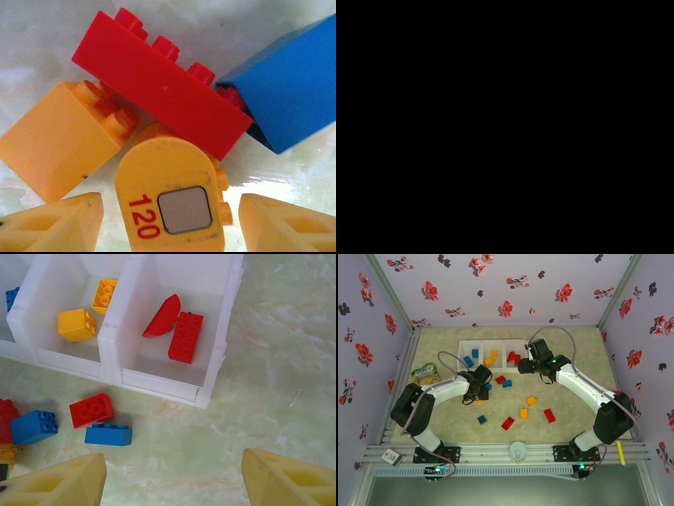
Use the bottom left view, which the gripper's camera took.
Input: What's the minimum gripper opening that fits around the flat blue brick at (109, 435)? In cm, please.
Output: 2.5 centimetres
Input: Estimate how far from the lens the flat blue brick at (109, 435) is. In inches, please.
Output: 9.4 inches
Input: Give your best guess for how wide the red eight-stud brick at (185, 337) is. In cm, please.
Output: 3.2 centimetres
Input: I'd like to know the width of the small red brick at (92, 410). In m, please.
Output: 0.032 metres
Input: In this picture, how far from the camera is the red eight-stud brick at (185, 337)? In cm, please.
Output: 26.6 centimetres
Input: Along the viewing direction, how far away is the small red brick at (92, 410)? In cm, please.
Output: 26.1 centimetres
